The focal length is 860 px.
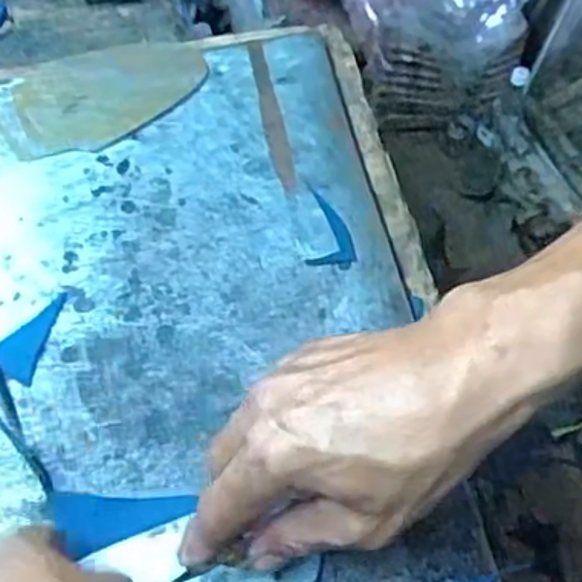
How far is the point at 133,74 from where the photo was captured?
0.583 metres

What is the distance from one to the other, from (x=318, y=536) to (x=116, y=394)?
154 mm

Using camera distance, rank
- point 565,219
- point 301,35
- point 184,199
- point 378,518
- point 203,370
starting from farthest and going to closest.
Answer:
point 565,219
point 301,35
point 184,199
point 203,370
point 378,518

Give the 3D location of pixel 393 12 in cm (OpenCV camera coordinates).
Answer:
(21.4, -58.2, 179.7)

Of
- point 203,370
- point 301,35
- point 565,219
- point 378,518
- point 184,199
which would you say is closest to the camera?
point 378,518

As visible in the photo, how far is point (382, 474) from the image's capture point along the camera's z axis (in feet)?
0.991

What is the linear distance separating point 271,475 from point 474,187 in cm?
160.4

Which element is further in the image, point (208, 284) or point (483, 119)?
point (483, 119)

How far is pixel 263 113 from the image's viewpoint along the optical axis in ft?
1.858

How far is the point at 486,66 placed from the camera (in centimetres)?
179.5

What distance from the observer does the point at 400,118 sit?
6.184 feet

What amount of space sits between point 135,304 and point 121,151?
0.120 metres

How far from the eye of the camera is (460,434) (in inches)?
11.78

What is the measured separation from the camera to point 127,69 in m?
0.586

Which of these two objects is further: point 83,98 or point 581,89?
point 581,89

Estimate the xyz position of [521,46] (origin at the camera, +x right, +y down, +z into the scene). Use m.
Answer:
(0.481, -0.511, 1.805)

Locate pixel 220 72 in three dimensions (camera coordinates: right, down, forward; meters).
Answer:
(-0.048, -0.150, 0.585)

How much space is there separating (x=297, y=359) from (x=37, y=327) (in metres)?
0.186

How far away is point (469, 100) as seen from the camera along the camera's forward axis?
1.823 metres

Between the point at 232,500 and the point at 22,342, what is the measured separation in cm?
18.9

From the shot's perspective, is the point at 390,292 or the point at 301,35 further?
the point at 301,35

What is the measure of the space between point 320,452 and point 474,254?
1.559 metres

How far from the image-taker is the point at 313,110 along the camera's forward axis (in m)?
0.569
